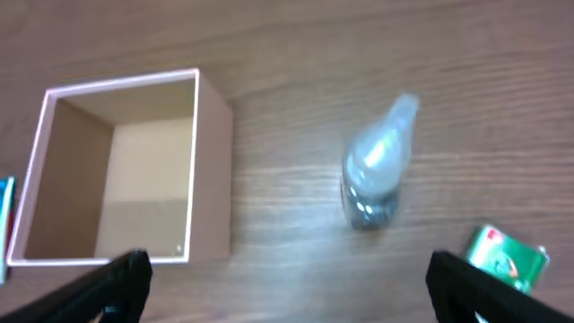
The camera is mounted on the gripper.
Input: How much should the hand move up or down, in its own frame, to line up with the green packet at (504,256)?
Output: Down: 4.8 in.
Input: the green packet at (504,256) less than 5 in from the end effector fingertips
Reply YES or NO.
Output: NO.
